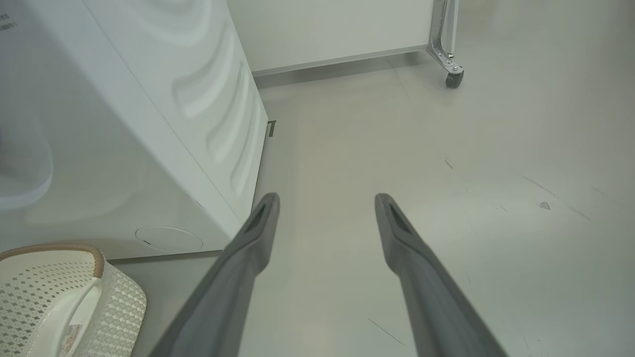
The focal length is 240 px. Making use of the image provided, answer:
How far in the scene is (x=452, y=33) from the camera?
0.857 metres

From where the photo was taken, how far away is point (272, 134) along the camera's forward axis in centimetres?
81.3

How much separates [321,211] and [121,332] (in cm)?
42.6

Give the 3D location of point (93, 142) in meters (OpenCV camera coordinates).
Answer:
(-0.256, -0.064, 0.276)

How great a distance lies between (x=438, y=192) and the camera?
0.546 metres

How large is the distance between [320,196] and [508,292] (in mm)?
405

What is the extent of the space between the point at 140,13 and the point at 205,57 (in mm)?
155

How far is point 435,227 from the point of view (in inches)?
19.29

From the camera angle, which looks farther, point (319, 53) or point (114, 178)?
point (319, 53)

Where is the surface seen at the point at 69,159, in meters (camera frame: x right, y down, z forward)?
(-0.306, -0.047, 0.295)

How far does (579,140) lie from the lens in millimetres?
569

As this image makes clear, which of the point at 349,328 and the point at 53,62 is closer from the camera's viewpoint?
the point at 53,62

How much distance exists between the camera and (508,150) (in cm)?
58.7

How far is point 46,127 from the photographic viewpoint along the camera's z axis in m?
0.259

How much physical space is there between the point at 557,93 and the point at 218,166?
0.979 metres

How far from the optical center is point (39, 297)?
1.613 feet

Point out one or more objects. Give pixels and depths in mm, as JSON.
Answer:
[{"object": "basket", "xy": [50, 298], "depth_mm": 505}]

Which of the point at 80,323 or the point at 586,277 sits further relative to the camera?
the point at 586,277
